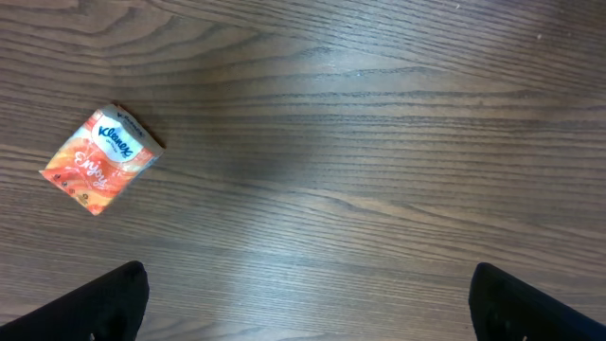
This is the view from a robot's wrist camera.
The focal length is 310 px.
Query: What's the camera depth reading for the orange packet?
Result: about 230 mm
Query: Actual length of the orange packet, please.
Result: about 78 mm
